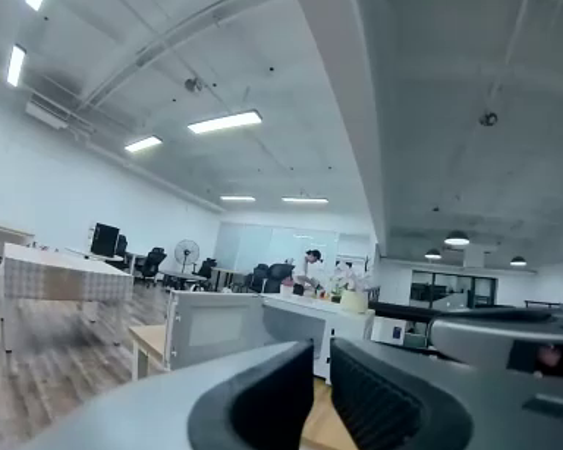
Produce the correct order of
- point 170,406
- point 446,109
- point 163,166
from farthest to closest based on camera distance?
point 163,166
point 446,109
point 170,406

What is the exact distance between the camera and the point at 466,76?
4.447ft

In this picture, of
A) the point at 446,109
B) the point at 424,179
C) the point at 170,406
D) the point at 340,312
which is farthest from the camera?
the point at 424,179

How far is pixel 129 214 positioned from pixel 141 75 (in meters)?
2.83

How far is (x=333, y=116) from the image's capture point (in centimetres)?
275.4

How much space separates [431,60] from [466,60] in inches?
12.41

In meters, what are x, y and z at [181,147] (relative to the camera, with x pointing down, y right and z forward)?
(-1.529, -2.014, 4.199)

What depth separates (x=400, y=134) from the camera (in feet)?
7.41

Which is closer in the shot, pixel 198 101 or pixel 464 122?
pixel 464 122

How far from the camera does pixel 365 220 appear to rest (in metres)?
4.86

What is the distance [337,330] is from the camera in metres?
0.64

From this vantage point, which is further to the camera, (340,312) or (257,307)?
(257,307)

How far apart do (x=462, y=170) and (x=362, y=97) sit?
241.5 cm

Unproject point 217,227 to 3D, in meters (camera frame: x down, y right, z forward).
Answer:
(0.076, -1.729, 6.000)

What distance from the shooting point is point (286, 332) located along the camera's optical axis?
96.2 cm

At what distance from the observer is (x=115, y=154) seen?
13.305 feet

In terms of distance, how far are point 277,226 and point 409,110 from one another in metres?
4.01

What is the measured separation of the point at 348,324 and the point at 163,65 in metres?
3.42

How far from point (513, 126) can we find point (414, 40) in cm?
145.3

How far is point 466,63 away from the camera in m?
1.25

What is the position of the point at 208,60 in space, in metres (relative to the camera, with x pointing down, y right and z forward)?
(-1.947, -0.921, 2.303)

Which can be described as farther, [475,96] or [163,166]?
[163,166]

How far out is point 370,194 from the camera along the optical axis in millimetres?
2382
